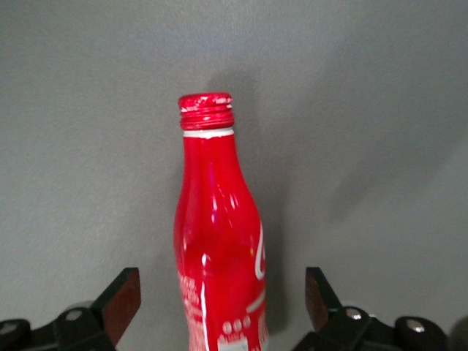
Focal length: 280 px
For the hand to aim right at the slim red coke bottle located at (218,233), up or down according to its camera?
Up
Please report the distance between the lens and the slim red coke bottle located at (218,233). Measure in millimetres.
131 mm
